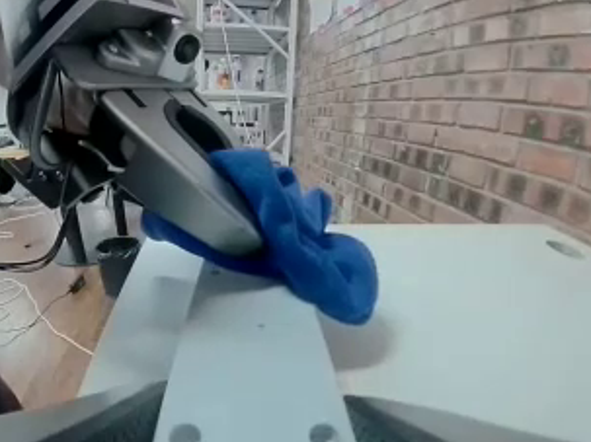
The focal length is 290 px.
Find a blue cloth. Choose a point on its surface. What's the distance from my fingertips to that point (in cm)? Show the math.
Where the fingertips would meet: pixel (240, 378), depth ≈ 10.7 cm
Blue cloth: pixel (328, 271), depth ≈ 13.2 cm
Ahead = object depth - fingertip depth = 13.2 - 10.7 = 2.5 cm
Right of the fingertips ≈ 3.9 cm
Down from the fingertips ≈ -3.9 cm
Distance = sqrt(ahead^2 + right^2 + down^2) = sqrt(2.5^2 + 3.9^2 + (-3.9)^2) = 6.1 cm
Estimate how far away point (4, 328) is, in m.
1.11
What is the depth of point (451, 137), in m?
0.59
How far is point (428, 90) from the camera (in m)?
0.65
